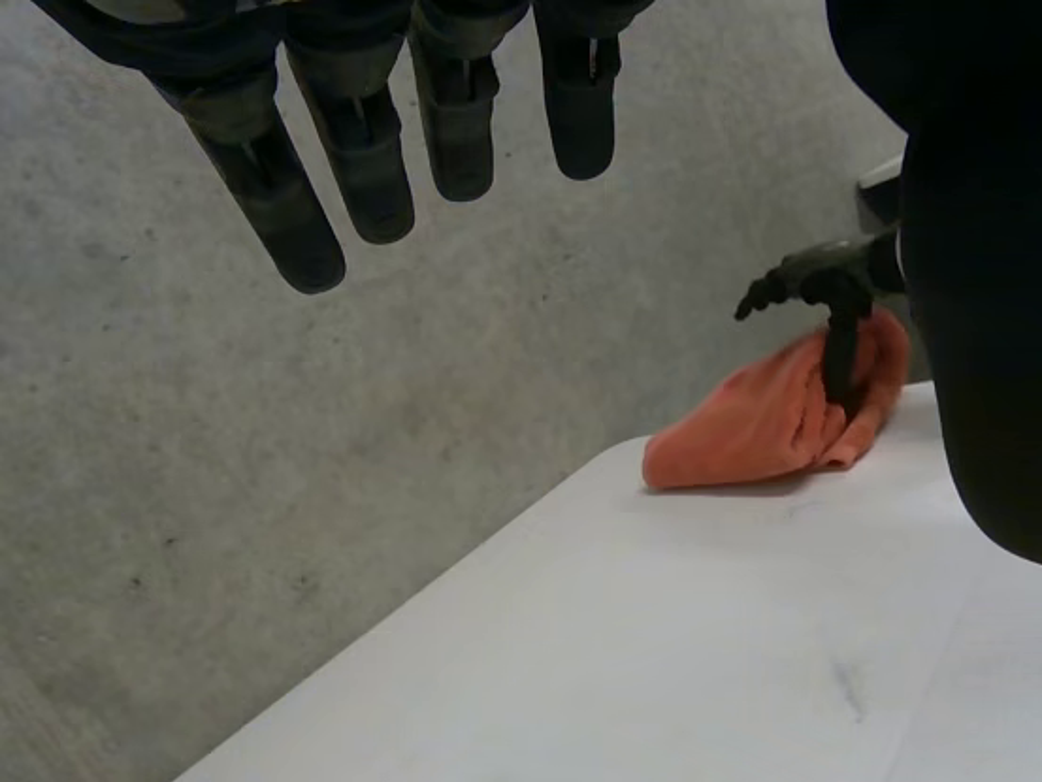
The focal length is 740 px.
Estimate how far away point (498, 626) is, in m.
0.59
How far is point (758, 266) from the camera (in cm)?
129.2
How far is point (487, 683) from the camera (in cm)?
51.0
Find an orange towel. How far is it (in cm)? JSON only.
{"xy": [764, 424], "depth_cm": 58.9}
